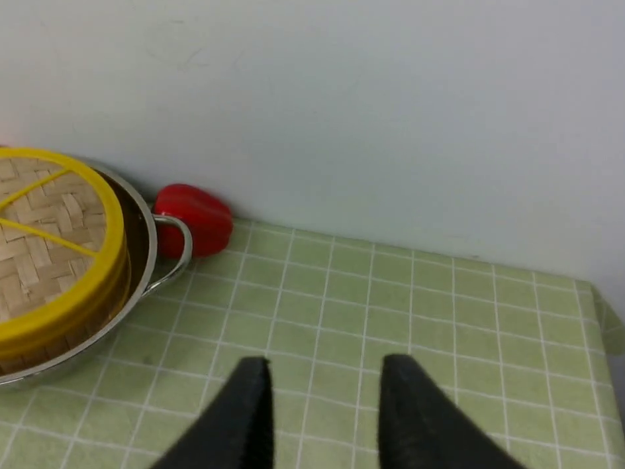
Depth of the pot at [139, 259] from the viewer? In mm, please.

572 millimeters, roughly.

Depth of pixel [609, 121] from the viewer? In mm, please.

550 millimeters, roughly.

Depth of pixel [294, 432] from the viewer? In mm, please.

539 millimeters, roughly.

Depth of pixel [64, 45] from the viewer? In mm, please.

568 millimeters, roughly.

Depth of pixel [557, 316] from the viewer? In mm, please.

670 millimeters, roughly.

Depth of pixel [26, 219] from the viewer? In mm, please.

529 millimeters, roughly.

